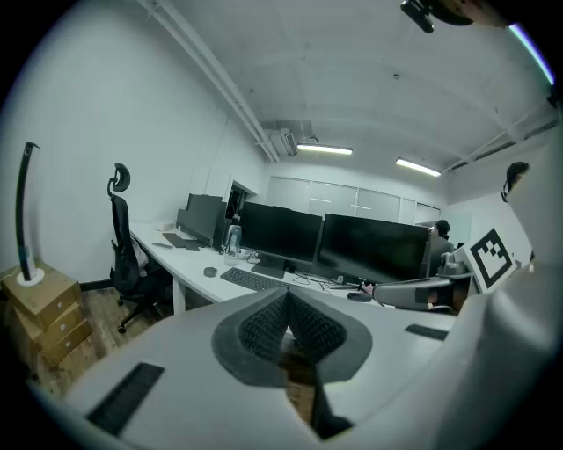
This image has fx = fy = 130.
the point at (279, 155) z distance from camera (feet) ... 11.9
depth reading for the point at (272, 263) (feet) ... 3.0
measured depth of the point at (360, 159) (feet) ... 10.0
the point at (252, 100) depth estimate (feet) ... 7.3
